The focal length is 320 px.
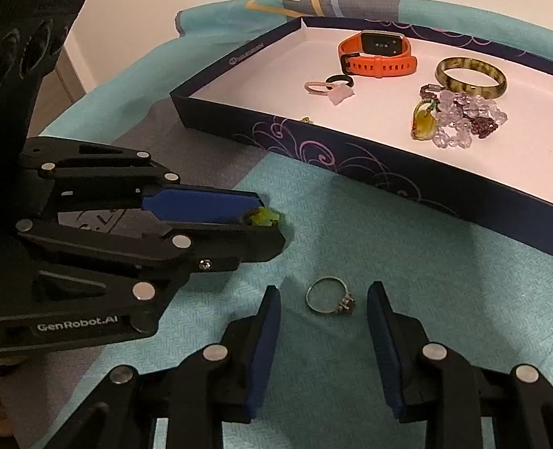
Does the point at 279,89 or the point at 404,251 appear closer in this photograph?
the point at 404,251

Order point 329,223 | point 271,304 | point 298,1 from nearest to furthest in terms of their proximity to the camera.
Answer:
point 271,304, point 329,223, point 298,1

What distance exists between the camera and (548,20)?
17.6cm

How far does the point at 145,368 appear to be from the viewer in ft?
0.417

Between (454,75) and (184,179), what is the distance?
22.9cm

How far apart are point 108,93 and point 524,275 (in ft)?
1.611

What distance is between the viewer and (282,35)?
0.291 metres

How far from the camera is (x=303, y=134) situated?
164 millimetres

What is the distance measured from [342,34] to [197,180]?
8.73 inches

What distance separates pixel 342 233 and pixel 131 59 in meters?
0.934

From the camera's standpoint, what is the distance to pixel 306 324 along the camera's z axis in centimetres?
12.5

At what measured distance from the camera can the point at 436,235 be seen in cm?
13.4

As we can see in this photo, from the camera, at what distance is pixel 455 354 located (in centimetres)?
6.8

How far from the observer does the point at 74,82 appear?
108.6 cm

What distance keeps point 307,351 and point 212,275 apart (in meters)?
0.061

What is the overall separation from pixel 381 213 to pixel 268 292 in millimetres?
71

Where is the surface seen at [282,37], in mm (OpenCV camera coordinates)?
(0, -197, 292)

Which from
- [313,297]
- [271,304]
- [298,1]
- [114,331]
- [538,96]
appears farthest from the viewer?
[298,1]

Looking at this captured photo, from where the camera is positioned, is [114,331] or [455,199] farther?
[455,199]

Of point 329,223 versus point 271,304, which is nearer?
point 271,304

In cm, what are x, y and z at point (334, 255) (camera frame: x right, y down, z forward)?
(2.6, 1.4, 14.2)

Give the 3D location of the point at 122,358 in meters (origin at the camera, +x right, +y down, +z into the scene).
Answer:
(-0.078, 0.065, 0.133)

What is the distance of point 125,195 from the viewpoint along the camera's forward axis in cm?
14.1
